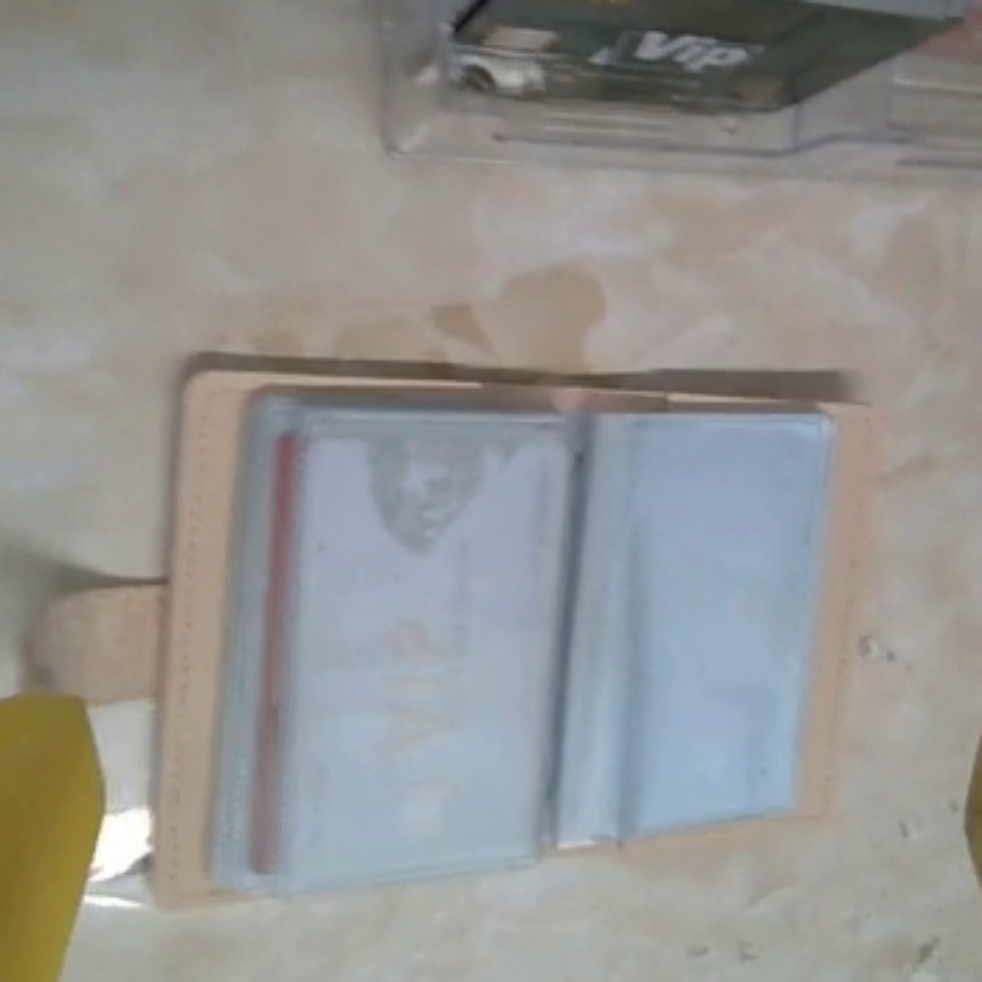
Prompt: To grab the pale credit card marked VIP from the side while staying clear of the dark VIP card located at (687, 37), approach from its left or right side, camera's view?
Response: Left.

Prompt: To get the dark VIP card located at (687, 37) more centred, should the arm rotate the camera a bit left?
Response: No.

